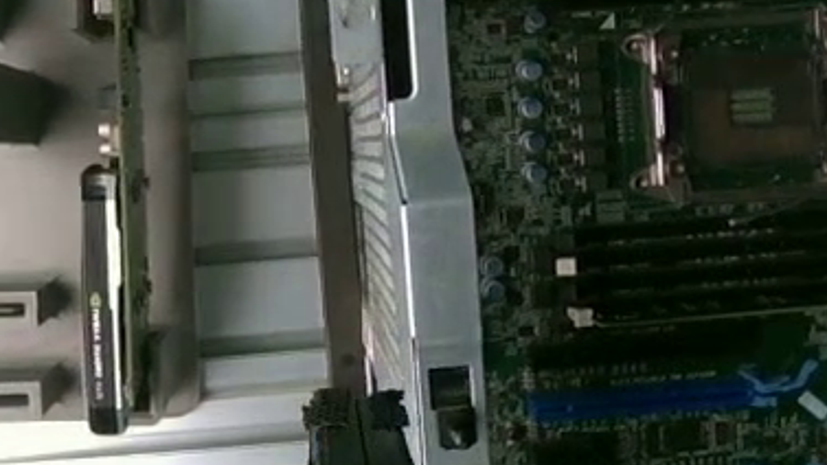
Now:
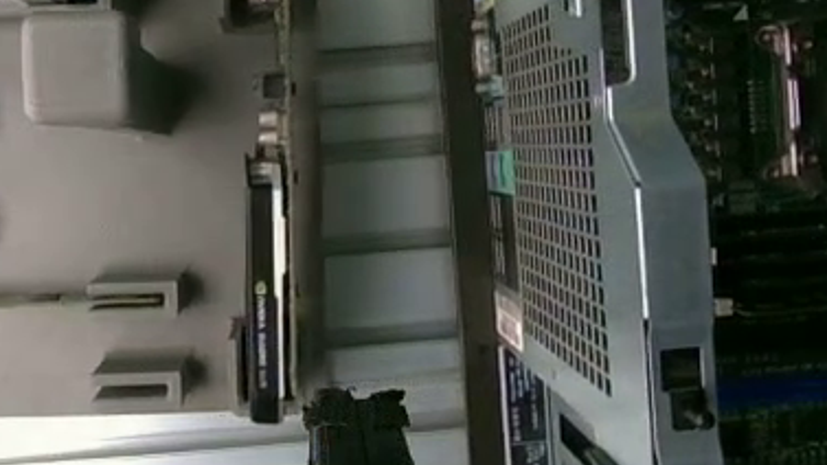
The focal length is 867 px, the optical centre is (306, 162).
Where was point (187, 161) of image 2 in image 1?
[53, 171]
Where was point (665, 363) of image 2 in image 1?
[434, 381]
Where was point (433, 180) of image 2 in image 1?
[306, 190]
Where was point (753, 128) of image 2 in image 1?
[621, 137]
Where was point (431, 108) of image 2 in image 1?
[302, 117]
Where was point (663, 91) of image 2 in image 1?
[444, 106]
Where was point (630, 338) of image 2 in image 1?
[409, 356]
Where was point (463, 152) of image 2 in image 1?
[327, 162]
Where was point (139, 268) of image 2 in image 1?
[5, 278]
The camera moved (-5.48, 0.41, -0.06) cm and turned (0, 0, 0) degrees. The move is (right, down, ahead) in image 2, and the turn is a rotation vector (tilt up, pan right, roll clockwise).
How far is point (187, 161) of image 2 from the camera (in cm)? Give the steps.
Same point in image 1: (53, 171)
Lens distortion: small
Corrected for the turn = (53, 171) rotated by (0, 0, 0) degrees = (53, 171)
Parallax in x = 53 - 187 = -134 px
Pixels from centre = 53 - 306 = -253 px
Depth = (focal length * move right - pixels from centre * move ahead) / parallax = (867 * (-5.48) - (-253) * (-0.06)) / (-134) = (-4751.16 - 15.18) / (-134) = -4766.34 / (-134) = 35.6 cm
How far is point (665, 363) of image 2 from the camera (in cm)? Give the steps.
Same point in image 1: (434, 381)
Lens distortion: small
Corrected for the turn = (434, 381) rotated by (0, 0, 0) degrees = (434, 381)
Parallax in x = 434 - 665 = -231 px
Pixels from centre = 434 - 306 = 128 px
Depth = (focal length * move right - pixels from centre * move ahead) / parallax = (867 * (-5.48) - 128 * (-0.06)) / (-231) = (-4751.16 - (-7.68)) / (-231) = -4743.48 / (-231) = 20.5 cm
